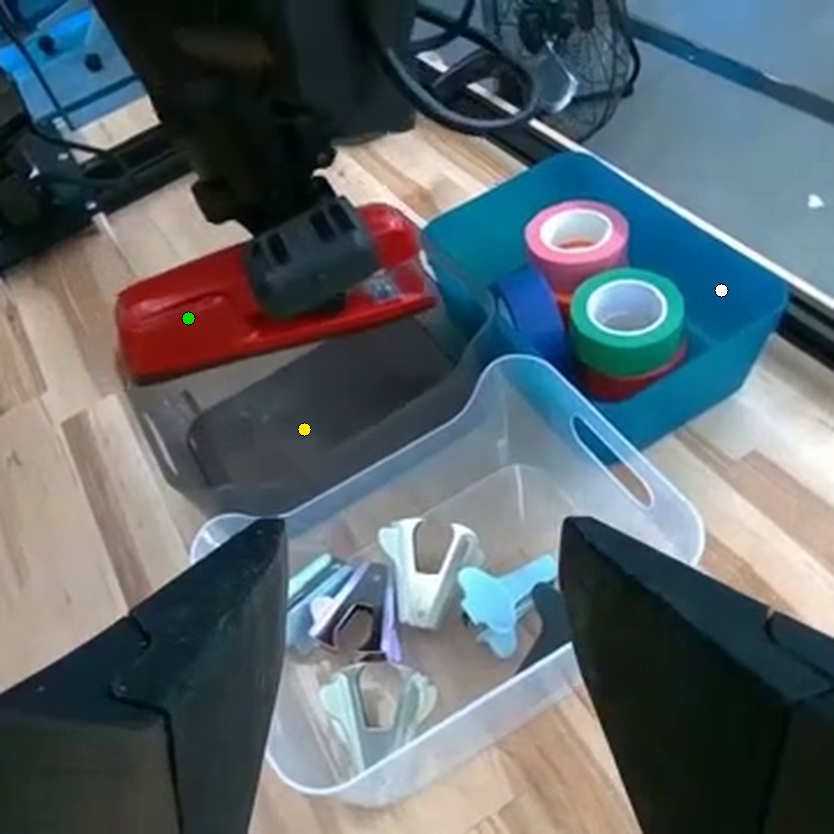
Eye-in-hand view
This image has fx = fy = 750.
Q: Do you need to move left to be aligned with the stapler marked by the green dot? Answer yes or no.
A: Yes.
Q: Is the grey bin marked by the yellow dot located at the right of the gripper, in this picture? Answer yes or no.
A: No.
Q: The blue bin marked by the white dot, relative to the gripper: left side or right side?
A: right
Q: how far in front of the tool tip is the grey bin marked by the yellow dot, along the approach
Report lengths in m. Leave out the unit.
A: 0.353
